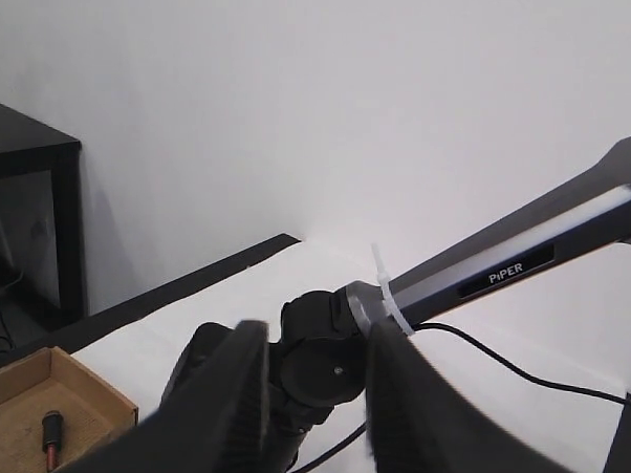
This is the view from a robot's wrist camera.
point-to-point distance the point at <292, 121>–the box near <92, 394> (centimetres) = 57.4
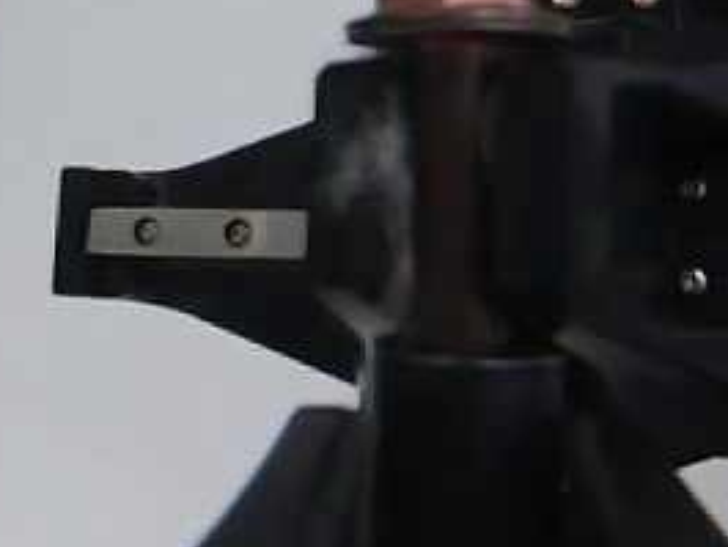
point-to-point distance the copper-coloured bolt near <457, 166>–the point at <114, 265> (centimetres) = 10.6
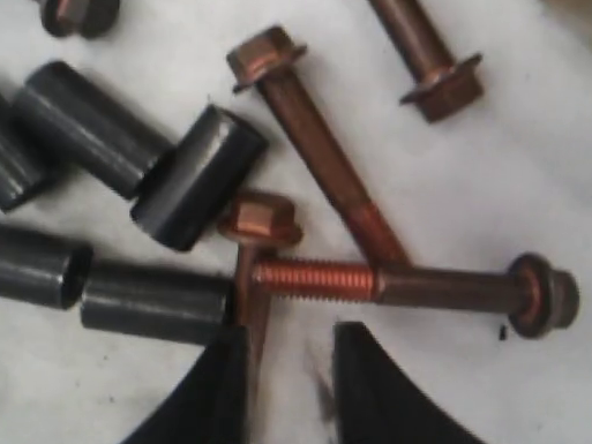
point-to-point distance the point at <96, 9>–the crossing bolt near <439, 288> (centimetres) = 9.8
